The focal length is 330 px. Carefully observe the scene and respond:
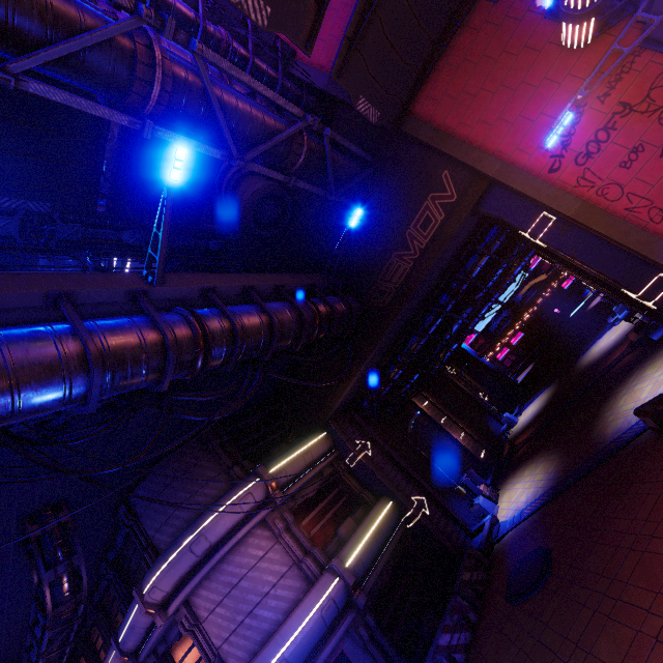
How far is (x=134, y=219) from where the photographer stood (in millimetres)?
13578

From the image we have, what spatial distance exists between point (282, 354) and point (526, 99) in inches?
427

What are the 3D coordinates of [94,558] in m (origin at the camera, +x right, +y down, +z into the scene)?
(-11.59, 11.14, 16.23)

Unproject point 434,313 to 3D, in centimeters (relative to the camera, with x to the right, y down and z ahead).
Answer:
(536, -94, 1723)

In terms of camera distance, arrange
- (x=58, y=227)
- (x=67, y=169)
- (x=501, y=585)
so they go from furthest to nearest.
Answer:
(x=58, y=227) → (x=501, y=585) → (x=67, y=169)

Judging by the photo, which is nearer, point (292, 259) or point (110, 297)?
point (110, 297)

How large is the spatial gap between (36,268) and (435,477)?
4623cm

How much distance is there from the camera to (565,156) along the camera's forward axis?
30.6ft

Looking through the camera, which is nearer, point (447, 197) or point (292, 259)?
point (447, 197)

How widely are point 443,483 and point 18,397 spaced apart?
19752 mm

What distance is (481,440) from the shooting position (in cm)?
2455

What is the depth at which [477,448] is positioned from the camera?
23.9m

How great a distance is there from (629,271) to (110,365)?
47.9ft

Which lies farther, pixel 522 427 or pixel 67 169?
pixel 522 427

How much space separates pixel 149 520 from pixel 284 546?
570 centimetres

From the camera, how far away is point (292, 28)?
22.8 ft

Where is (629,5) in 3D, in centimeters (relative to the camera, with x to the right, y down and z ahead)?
(726, -794, 808)

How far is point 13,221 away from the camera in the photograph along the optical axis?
1275 centimetres

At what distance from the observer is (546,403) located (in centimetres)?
2458

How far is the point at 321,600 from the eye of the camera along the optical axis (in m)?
11.5

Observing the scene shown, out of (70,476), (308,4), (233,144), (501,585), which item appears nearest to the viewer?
(70,476)

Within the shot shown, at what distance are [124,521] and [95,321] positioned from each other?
11.4 meters

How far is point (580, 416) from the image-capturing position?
17.2m
